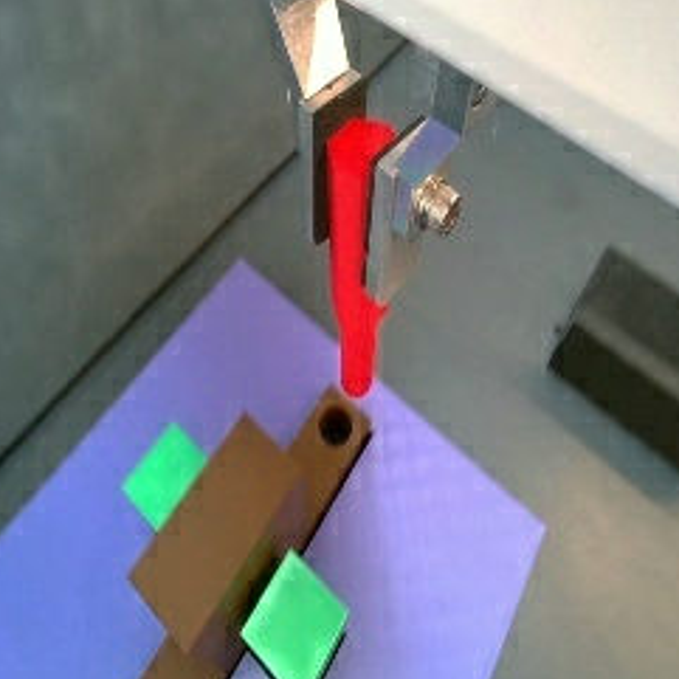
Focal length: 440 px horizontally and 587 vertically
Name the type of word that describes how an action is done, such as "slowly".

An adverb

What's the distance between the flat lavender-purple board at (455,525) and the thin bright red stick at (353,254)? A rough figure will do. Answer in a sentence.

The distance is about 15 centimeters.

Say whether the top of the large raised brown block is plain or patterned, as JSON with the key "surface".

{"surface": "plain"}

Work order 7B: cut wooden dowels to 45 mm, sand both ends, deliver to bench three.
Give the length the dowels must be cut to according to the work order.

45 mm

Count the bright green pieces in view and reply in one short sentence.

There are two bright green pieces in view.

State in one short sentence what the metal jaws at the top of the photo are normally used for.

They are used for gripping and holding objects.

